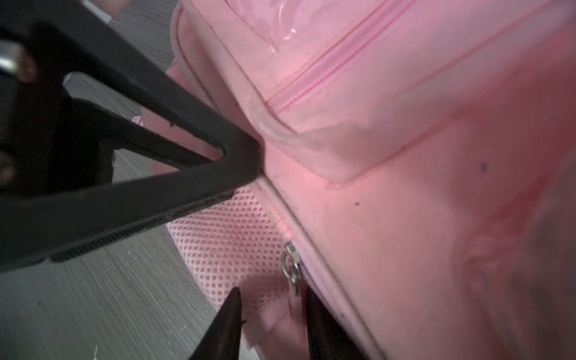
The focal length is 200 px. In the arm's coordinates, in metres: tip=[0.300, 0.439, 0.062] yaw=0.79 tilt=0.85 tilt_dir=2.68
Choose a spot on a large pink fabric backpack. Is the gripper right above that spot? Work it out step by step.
Large pink fabric backpack: pixel (406, 105)
Spot straight below the gripper: (274, 296)
Offset right in the picture ≈ 0.058 m
Offset up in the picture ≈ 0.059 m
Picture right, in the arm's axes = (cos(yaw), sin(yaw)) = (cos(0.79), sin(0.79)) = (0.704, 0.710)
Picture up, in the arm's axes = (-sin(yaw), cos(yaw)) = (-0.710, 0.704)
Move = offset right · picture right + offset up · picture up = 0.058 · (0.704, 0.710) + 0.059 · (-0.710, 0.704) = (-0.001, 0.083) m
Target = tip + move = (0.300, 0.439) + (-0.001, 0.083) = (0.299, 0.522) m
Distance to move = √((-0.001)² + 0.083²) = 0.083 m
Lined up (within 0.02 m)? 0.083 ≥ 0.02, so no
